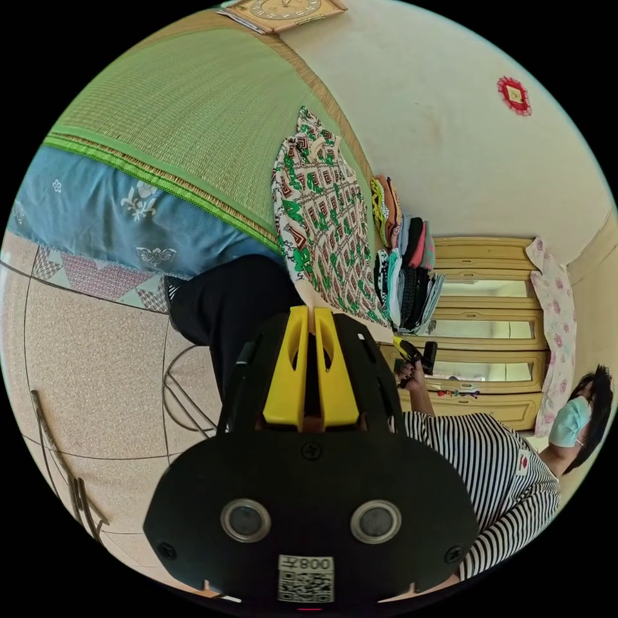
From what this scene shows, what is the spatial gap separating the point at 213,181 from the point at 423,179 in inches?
54.41

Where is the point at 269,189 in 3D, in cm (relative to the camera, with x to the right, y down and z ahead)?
(-7.6, -22.8, 27.9)

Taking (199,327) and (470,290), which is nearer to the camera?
(199,327)

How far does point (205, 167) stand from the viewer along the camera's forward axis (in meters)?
0.171

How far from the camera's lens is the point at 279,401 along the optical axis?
0.067m

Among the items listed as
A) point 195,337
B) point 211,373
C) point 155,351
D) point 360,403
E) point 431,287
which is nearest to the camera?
point 360,403

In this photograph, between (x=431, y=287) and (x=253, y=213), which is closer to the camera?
(x=253, y=213)

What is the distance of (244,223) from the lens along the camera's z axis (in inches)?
9.42

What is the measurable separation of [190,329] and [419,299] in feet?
4.146

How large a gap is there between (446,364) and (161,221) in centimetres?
181.6

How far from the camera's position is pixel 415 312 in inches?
43.52

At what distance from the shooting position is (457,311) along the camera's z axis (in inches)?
50.37

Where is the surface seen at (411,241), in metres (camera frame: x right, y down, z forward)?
(0.753, -0.548, 1.175)

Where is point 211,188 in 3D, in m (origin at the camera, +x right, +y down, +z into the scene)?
(-0.133, -0.169, 0.185)

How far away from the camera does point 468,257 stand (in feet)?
4.054

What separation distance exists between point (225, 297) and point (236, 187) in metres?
0.170

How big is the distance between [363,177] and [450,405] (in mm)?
1759

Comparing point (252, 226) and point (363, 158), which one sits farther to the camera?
point (363, 158)

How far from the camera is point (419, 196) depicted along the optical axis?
1064 millimetres

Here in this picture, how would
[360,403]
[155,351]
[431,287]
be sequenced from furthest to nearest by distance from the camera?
[431,287]
[155,351]
[360,403]

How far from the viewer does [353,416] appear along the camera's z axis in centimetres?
6.1

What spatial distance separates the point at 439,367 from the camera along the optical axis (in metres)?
1.278

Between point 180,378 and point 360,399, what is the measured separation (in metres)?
0.850
